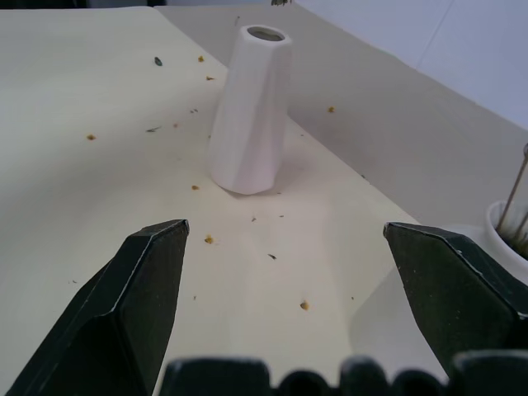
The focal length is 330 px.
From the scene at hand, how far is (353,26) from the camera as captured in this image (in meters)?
0.735

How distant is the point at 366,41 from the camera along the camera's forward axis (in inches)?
28.77

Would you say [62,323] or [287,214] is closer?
[62,323]

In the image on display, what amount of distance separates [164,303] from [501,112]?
70.1 centimetres

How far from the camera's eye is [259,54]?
0.248m

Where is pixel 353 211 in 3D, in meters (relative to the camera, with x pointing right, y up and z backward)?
(0.101, -0.017, -0.355)

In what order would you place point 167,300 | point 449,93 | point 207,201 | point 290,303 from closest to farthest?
point 167,300
point 290,303
point 207,201
point 449,93

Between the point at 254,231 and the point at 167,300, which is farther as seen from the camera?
the point at 254,231

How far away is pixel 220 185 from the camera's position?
0.328 m

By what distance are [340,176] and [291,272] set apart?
157 millimetres

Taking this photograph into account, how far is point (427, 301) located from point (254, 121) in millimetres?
221

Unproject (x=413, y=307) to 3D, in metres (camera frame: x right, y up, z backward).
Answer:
(0.042, -0.030, -0.088)

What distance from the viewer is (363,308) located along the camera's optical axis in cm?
24.9

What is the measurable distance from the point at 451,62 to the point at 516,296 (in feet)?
2.275

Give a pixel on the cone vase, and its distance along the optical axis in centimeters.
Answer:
(250, 106), 27.1 centimeters

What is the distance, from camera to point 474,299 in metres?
0.066

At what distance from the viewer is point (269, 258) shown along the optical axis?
0.290 metres

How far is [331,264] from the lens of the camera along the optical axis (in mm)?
299
